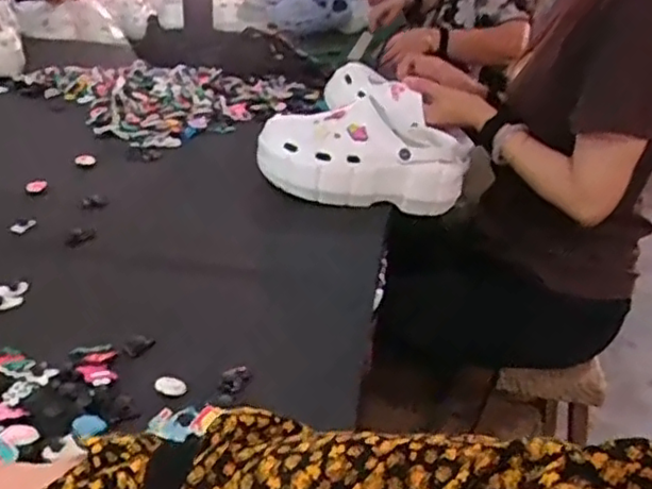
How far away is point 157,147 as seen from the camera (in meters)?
1.058

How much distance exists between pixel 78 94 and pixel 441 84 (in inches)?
26.24

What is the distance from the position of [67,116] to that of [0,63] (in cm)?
28.8

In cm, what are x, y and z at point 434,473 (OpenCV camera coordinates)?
(4.6, 9.8, 29.7)

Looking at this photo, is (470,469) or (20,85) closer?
(470,469)

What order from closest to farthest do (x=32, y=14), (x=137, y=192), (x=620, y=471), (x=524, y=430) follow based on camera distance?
(x=620, y=471), (x=137, y=192), (x=524, y=430), (x=32, y=14)

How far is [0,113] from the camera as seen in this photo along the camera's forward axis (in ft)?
3.856

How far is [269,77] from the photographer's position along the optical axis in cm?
148.6

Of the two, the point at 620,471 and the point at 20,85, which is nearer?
the point at 620,471

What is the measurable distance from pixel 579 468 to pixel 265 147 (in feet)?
2.269

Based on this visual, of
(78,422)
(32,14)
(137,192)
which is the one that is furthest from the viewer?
(32,14)

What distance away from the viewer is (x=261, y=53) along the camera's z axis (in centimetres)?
148.8

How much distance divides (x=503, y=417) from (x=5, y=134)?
3.750ft

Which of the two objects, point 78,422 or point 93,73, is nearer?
point 78,422

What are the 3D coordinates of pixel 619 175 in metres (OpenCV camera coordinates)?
(0.386, -0.090, 0.914)

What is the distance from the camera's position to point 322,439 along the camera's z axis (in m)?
0.329

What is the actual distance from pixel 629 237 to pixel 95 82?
3.192 ft

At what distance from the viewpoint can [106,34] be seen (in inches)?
82.99

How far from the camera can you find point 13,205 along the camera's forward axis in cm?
84.7

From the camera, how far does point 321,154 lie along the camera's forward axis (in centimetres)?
88.6

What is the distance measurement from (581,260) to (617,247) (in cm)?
5.7

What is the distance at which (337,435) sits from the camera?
1.079ft

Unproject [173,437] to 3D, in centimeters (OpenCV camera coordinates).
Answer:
(-10.8, 13.6, 49.1)
